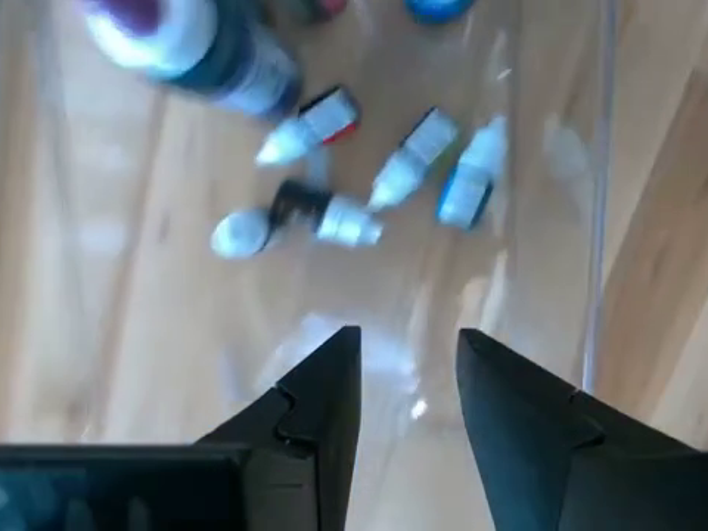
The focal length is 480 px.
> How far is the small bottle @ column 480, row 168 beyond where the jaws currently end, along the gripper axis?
It's 119 mm.
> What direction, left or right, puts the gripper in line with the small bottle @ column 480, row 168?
Right!
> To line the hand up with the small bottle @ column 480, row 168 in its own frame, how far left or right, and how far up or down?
The gripper should go 37 mm to the right and 25 mm up.
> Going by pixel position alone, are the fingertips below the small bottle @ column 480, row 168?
Yes.
